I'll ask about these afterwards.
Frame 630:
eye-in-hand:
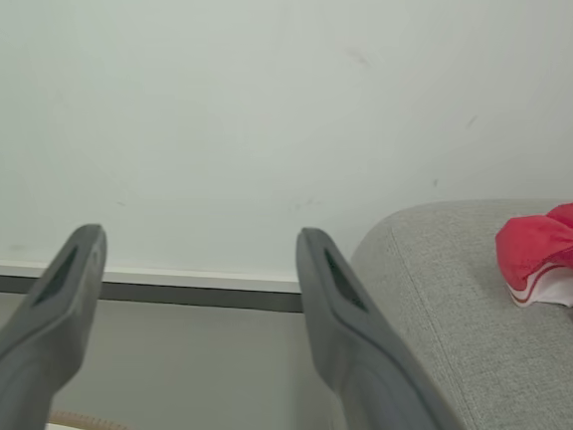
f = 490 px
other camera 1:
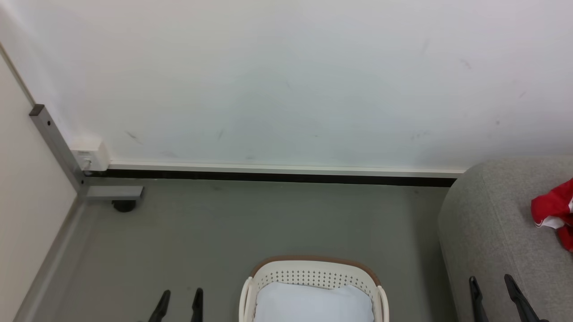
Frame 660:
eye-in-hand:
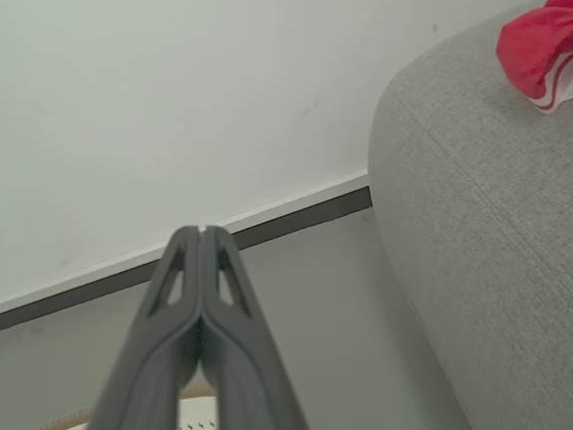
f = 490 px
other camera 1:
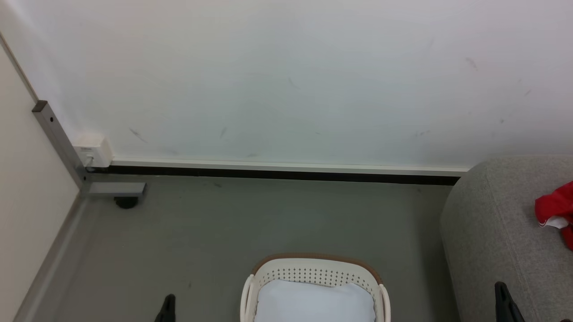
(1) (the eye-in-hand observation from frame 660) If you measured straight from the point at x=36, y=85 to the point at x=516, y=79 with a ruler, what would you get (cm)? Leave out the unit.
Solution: 59.4
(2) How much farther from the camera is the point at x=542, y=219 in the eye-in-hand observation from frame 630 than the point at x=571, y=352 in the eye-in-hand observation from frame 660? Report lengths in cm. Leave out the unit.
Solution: 11.4
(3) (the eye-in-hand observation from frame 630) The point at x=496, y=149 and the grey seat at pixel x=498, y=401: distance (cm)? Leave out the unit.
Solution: 50.0
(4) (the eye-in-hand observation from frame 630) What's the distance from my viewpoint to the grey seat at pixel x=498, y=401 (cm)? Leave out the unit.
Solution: 29.9
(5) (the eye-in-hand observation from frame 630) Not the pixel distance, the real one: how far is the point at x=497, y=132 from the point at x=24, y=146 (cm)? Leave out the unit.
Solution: 69.0
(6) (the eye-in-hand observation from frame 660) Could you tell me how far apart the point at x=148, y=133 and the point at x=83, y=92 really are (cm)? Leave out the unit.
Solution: 10.9
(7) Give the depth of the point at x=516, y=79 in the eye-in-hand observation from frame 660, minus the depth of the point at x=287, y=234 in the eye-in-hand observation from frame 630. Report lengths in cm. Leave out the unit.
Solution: -47.2
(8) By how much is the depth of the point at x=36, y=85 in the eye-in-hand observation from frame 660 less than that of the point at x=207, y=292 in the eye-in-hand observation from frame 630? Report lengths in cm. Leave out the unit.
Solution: 18.9
